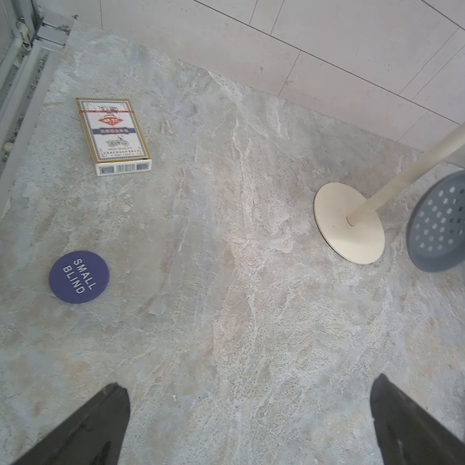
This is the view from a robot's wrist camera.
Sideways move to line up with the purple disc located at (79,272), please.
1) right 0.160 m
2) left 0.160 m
2) left 0.160 m
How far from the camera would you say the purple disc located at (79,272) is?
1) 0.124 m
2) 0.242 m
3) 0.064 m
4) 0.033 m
2) 0.242 m
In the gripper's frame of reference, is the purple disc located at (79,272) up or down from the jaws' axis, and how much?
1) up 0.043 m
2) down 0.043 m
2) down 0.043 m
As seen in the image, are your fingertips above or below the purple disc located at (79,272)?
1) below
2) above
1) below
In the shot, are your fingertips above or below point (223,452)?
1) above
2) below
1) above
